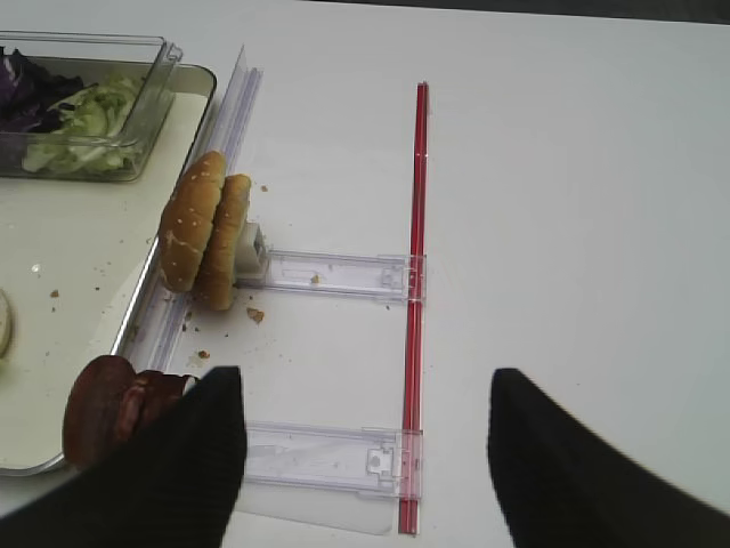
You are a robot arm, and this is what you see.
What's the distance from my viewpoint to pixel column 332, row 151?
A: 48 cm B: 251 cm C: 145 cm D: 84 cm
A
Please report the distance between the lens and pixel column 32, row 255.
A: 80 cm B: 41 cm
B
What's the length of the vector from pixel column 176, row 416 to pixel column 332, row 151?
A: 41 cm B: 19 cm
A
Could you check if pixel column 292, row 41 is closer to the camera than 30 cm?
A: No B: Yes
A
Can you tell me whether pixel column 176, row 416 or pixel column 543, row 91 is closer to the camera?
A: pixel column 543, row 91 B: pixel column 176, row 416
B
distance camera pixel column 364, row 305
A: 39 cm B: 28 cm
A
